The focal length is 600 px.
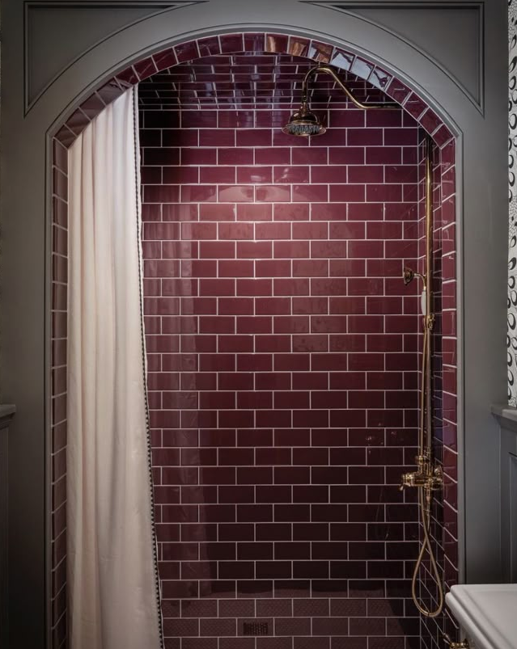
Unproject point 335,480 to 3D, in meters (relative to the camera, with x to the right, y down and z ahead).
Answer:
(0.35, 0.72, 2.74)

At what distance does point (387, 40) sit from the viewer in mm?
1983

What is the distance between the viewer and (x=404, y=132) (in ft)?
9.04

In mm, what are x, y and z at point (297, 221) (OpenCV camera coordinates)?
(178, -474, 2758)

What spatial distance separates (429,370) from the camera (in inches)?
90.8

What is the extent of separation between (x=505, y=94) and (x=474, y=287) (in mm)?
639

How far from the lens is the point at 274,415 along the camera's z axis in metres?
2.75

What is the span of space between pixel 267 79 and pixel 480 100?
0.94 m

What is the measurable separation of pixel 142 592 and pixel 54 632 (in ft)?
1.01

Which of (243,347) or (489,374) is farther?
(243,347)

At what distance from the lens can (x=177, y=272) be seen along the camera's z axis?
2743mm

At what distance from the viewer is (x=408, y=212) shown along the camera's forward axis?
274 centimetres

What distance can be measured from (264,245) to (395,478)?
1.23 metres

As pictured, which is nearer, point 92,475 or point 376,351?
point 92,475

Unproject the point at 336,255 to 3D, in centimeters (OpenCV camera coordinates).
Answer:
(36, -31, 275)

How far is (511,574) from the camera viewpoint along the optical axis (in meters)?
1.86

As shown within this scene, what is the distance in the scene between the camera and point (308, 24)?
1.97 meters

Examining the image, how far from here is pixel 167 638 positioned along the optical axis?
270 centimetres

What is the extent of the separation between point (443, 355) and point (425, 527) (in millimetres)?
673

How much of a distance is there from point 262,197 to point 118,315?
982 millimetres

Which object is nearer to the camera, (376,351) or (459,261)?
(459,261)
